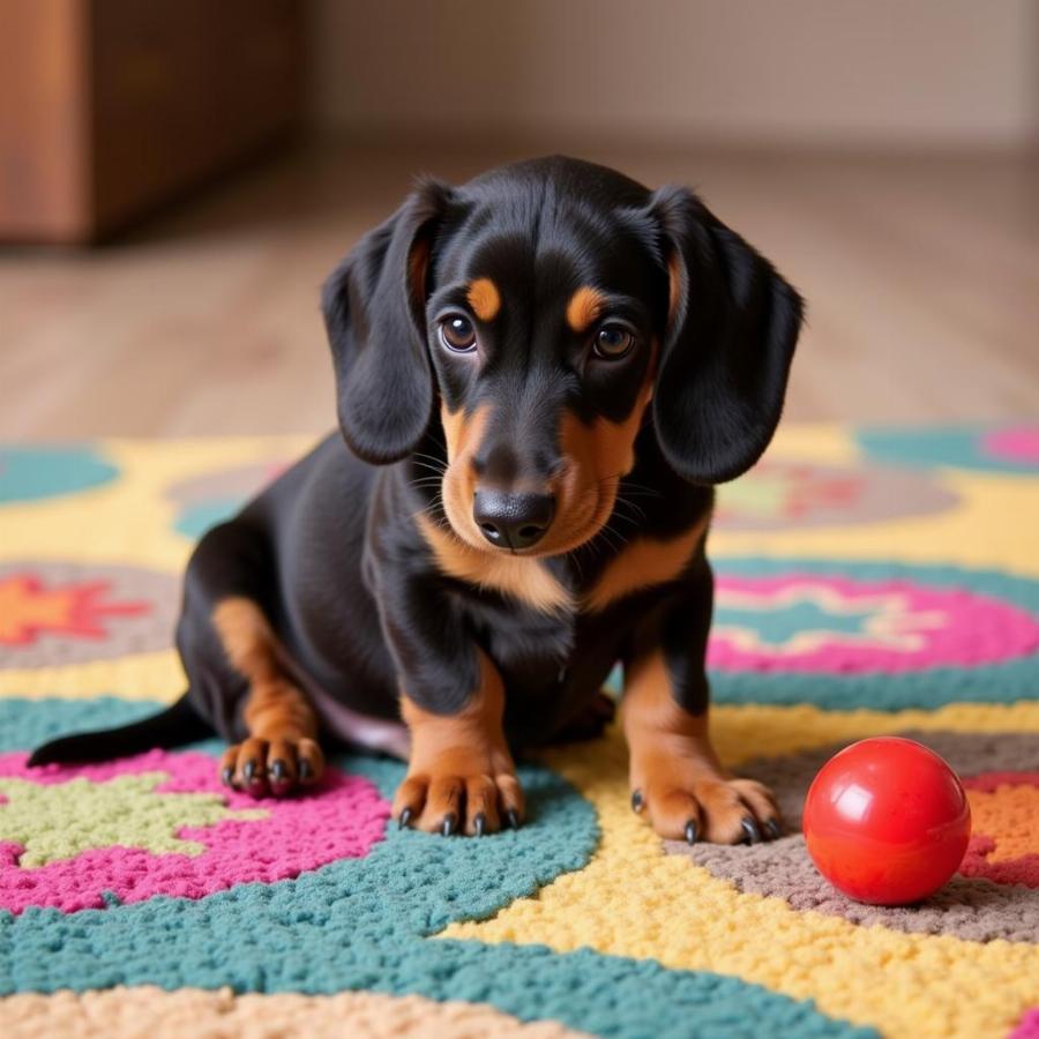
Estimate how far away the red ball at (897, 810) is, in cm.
73.5
